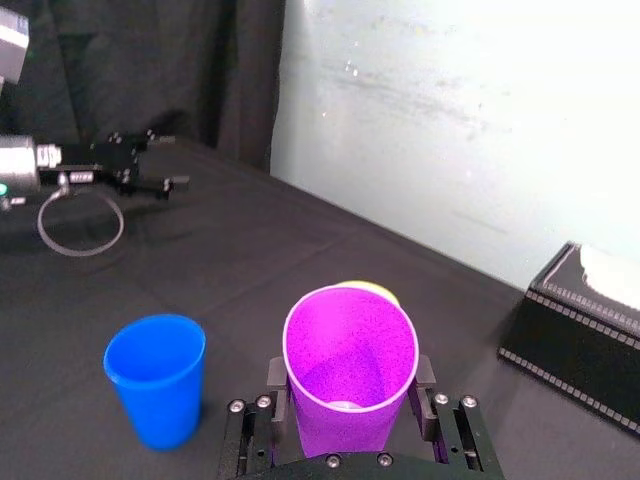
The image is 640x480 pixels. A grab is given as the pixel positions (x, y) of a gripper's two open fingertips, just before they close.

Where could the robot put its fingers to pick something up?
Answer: [[94, 396], [221, 362]]

